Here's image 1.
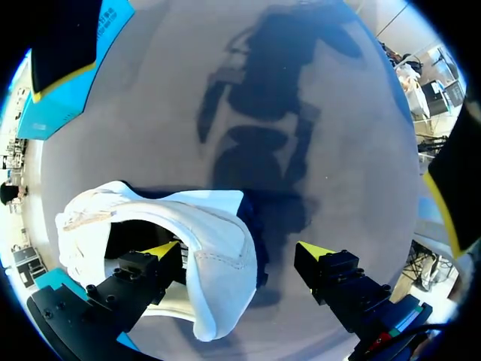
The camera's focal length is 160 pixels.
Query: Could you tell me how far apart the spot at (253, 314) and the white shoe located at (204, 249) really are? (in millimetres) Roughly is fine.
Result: ~185 mm
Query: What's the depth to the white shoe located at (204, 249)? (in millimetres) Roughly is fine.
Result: I'd estimate 66 mm.
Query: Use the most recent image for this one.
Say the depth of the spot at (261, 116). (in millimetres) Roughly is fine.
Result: Looks like 158 mm.
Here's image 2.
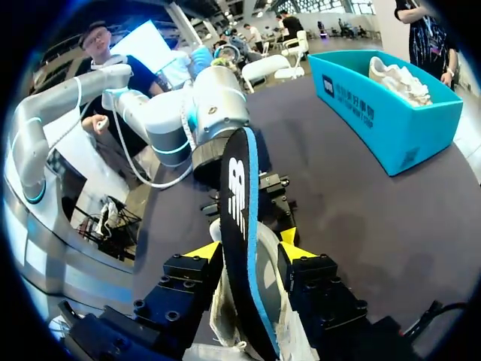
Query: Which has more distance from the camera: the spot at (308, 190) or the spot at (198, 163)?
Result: The more distant is the spot at (308, 190).
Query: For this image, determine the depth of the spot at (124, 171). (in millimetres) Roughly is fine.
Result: 2203 mm.
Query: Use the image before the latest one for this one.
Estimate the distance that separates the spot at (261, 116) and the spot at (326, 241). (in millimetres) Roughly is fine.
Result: Somewhere around 162 mm.
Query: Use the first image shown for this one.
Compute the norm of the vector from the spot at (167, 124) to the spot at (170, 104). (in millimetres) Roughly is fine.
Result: It comes to 26 mm.
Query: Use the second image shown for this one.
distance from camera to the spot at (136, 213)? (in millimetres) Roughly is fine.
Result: Looks like 1943 mm.
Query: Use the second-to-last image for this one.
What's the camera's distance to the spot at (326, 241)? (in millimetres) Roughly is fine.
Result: 160 mm.
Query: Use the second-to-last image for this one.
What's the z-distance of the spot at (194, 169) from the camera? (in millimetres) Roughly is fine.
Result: The camera is 162 mm from the spot at (194, 169).
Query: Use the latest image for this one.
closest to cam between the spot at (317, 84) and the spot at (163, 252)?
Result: The spot at (163, 252) is nearer.
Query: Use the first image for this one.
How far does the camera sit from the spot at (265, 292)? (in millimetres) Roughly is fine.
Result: The depth is 164 mm.
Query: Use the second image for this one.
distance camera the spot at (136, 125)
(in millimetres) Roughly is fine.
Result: I'd estimate 309 mm.
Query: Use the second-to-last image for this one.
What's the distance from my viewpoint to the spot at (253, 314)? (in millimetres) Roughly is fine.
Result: The depth is 166 mm.
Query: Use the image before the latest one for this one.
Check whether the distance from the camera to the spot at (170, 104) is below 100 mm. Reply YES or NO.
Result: NO
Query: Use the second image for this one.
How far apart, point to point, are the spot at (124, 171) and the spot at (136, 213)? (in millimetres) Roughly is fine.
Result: They're about 919 mm apart.
